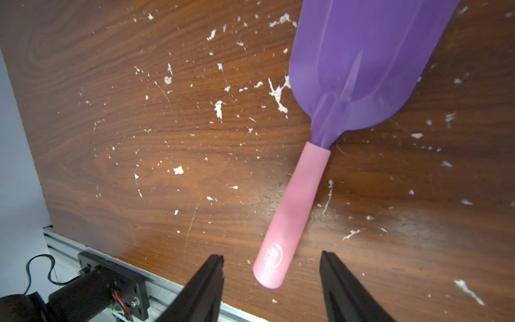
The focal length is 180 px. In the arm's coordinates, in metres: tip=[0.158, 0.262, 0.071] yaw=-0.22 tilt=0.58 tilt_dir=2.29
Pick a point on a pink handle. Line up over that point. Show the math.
Pink handle: at (283, 236)
Where the gripper would land: (295, 233)
Error right in the picture ≈ -0.007 m
Error up in the picture ≈ -0.004 m
Picture right, in the arm's axes = (cos(yaw), sin(yaw)) = (cos(-0.22), sin(-0.22)) = (0.976, -0.218)
Picture up, in the arm's axes = (-sin(yaw), cos(yaw)) = (0.218, 0.976)
Move = error right * picture right + error up * picture up = -0.007 * (0.976, -0.218) + (-0.004) * (0.218, 0.976) = (-0.008, -0.002) m
Target = tip + move = (0.158, 0.262) + (-0.008, -0.002) = (0.150, 0.260) m
Distance to move = sqrt((-0.008)^2 + (-0.002)^2) = 0.008 m
Lined up before the move (within 0.02 m)? 0.008 < 0.02, so yes
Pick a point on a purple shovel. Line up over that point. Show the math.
Purple shovel: at (363, 45)
Where the gripper would land: (295, 233)
Error right in the picture ≈ 0.034 m
Error up in the picture ≈ 0.112 m
Picture right, in the arm's axes = (cos(yaw), sin(yaw)) = (cos(-0.22), sin(-0.22)) = (0.976, -0.218)
Picture up, in the arm's axes = (-sin(yaw), cos(yaw)) = (0.218, 0.976)
Move = error right * picture right + error up * picture up = 0.034 * (0.976, -0.218) + 0.112 * (0.218, 0.976) = (0.058, 0.102) m
Target = tip + move = (0.158, 0.262) + (0.058, 0.102) = (0.216, 0.364) m
Distance to move = sqrt(0.058^2 + 0.102^2) = 0.117 m
Lined up before the move (within 0.02 m)? 0.117 >= 0.02, so no
